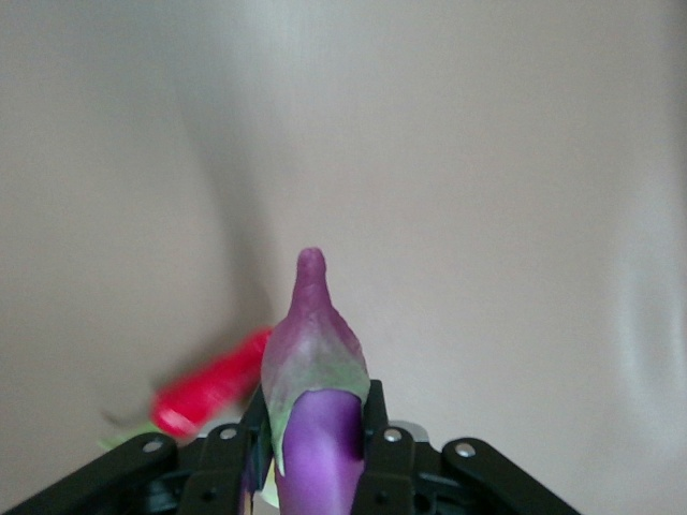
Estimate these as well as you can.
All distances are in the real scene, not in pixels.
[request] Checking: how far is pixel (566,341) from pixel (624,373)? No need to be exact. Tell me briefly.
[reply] About 75 millimeters.
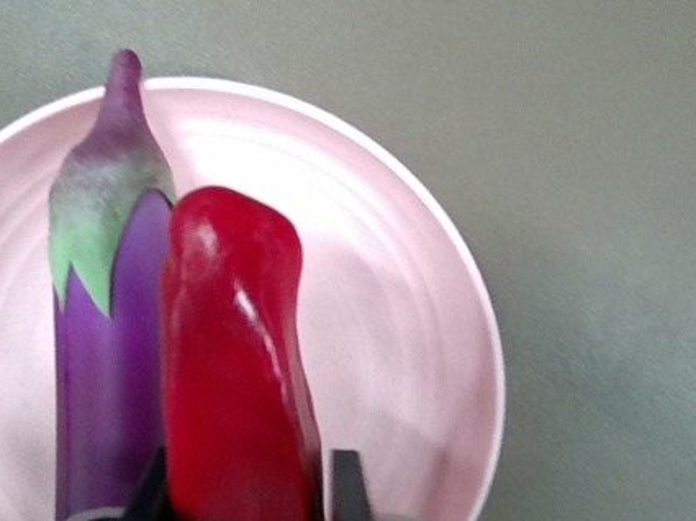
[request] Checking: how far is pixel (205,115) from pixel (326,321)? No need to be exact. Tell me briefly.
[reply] About 77 millimeters.
